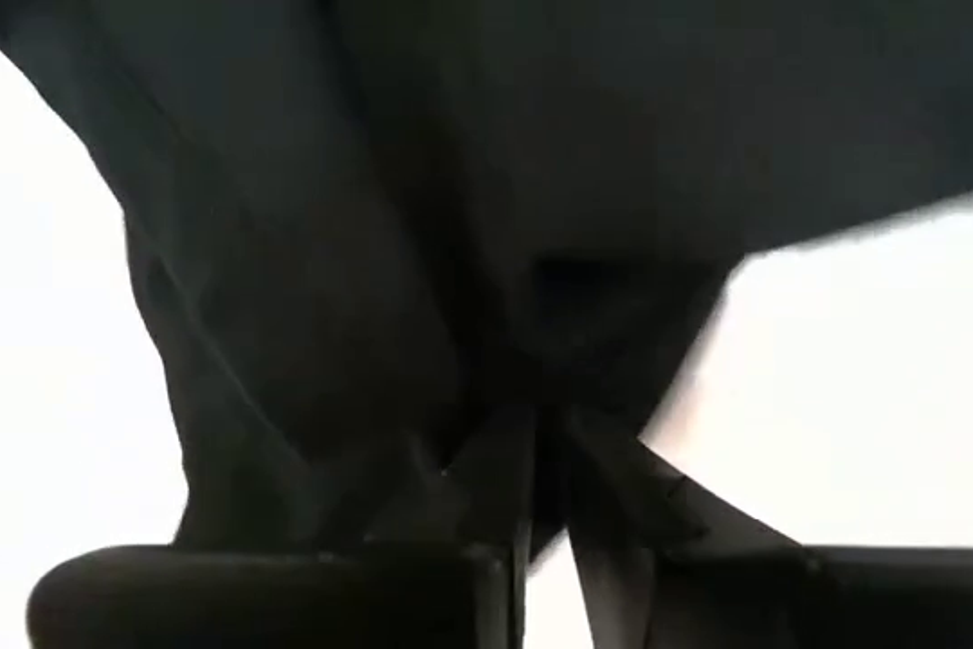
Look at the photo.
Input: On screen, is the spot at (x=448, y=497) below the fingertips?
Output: yes
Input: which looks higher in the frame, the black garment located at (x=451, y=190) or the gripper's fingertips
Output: the black garment located at (x=451, y=190)
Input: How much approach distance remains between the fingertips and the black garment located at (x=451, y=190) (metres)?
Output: 0.035
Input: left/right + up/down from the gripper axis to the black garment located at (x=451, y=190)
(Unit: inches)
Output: 0.7 to the left, 1.5 up
